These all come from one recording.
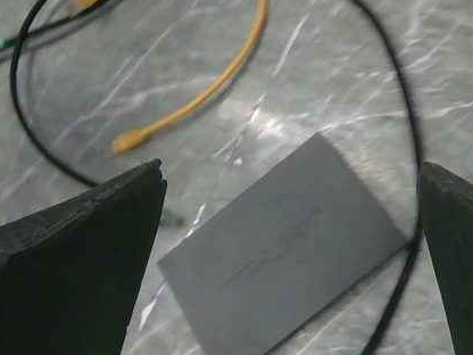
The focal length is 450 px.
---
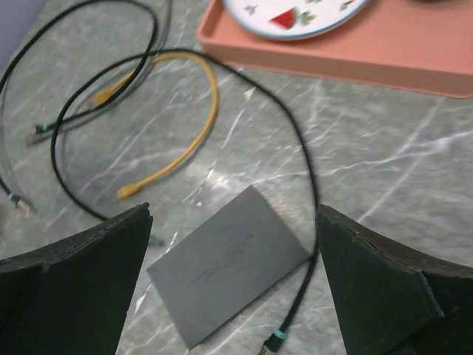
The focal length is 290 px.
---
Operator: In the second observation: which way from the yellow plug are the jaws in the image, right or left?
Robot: right
